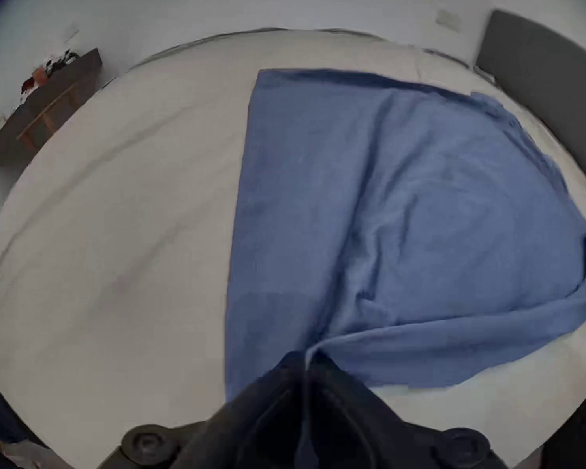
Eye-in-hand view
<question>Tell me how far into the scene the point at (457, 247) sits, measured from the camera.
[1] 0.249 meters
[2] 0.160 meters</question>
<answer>2</answer>
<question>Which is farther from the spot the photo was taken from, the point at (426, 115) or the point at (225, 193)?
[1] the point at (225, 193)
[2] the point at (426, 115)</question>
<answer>2</answer>
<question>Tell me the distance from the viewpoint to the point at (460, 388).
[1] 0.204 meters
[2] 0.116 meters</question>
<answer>2</answer>
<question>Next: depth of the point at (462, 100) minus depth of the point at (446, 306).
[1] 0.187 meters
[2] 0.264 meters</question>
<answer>1</answer>
